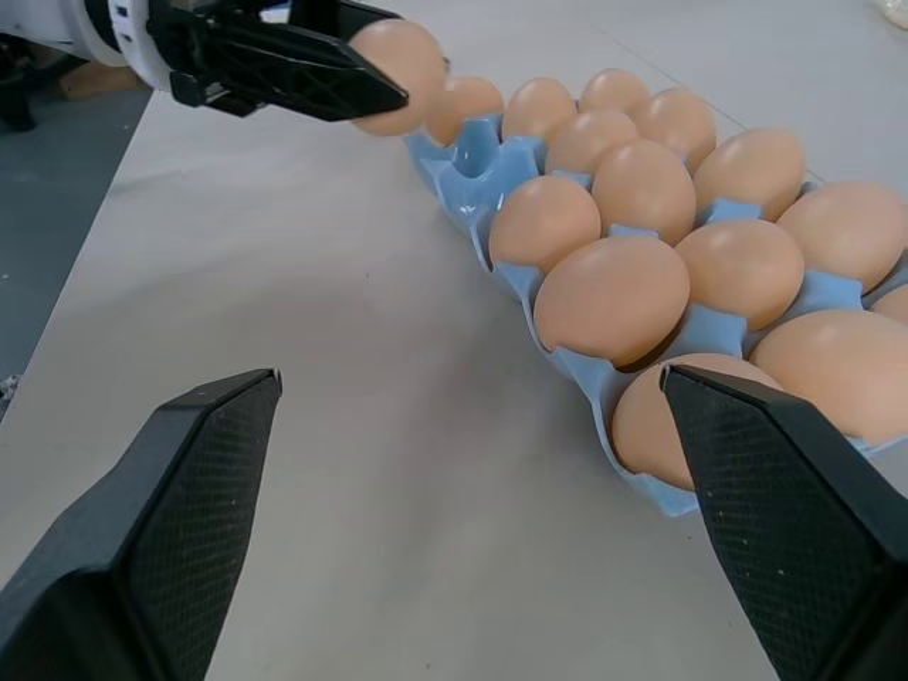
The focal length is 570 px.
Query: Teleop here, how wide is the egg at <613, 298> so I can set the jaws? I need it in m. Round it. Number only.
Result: 0.04
